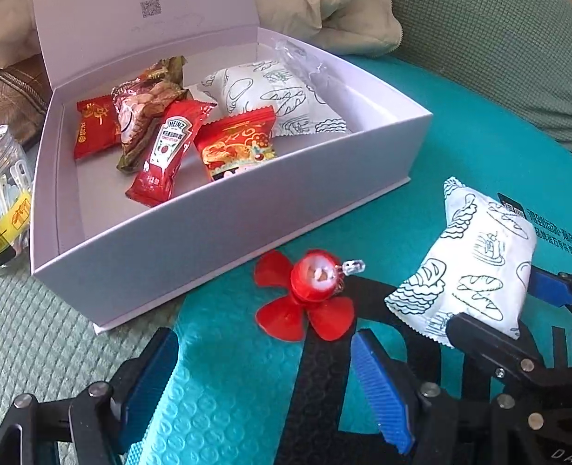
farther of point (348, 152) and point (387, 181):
point (387, 181)
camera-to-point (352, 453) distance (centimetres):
9.8
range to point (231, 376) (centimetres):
11.5
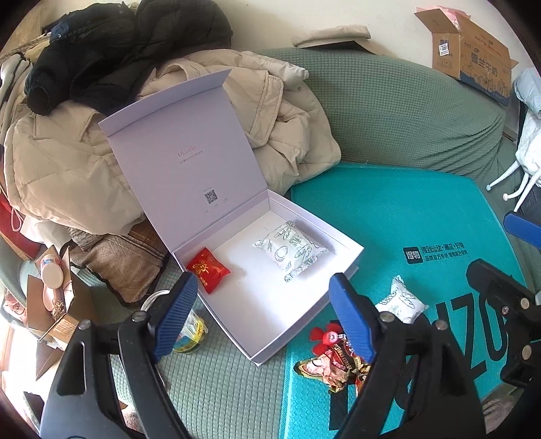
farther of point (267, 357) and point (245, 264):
point (245, 264)
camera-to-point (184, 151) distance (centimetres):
31.5
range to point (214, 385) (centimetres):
21.7
